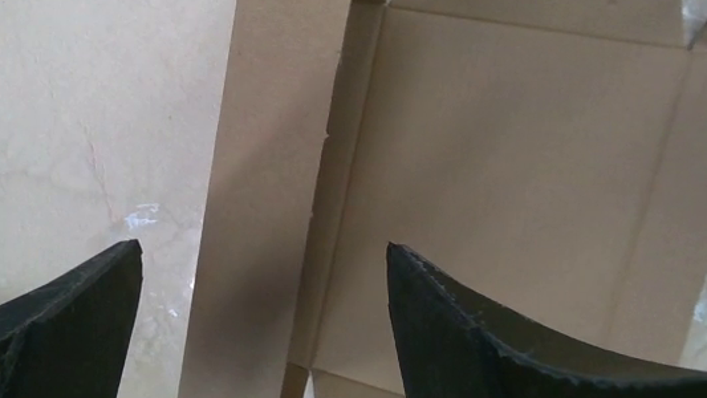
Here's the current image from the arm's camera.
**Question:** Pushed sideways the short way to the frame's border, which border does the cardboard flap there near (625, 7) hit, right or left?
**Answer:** right

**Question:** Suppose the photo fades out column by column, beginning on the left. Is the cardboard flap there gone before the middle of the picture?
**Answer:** no

